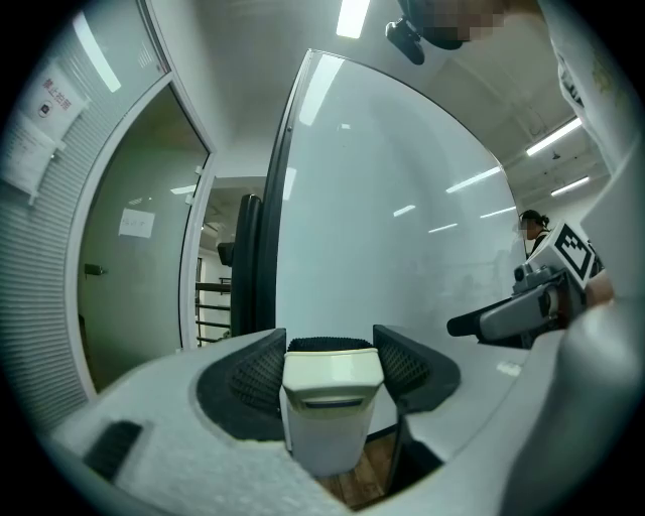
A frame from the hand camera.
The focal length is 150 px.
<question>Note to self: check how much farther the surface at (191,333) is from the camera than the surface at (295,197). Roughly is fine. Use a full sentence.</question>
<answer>The extra depth of the surface at (191,333) over the surface at (295,197) is 89 cm.</answer>
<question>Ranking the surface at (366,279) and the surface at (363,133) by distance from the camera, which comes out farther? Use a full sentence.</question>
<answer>As for the surface at (366,279) and the surface at (363,133), the farther away is the surface at (363,133).</answer>
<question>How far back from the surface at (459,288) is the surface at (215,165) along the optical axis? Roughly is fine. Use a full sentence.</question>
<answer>Relative to the surface at (459,288), the surface at (215,165) is further back by 106 cm.</answer>
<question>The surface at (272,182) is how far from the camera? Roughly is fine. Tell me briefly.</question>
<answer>The surface at (272,182) is at a depth of 15 cm.</answer>
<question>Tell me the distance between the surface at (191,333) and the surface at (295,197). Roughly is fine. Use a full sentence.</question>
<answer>The real-world distance between the surface at (191,333) and the surface at (295,197) is approximately 168 cm.</answer>
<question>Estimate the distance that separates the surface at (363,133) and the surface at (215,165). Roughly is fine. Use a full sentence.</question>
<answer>The 3D distance between the surface at (363,133) and the surface at (215,165) comes to 181 cm.</answer>
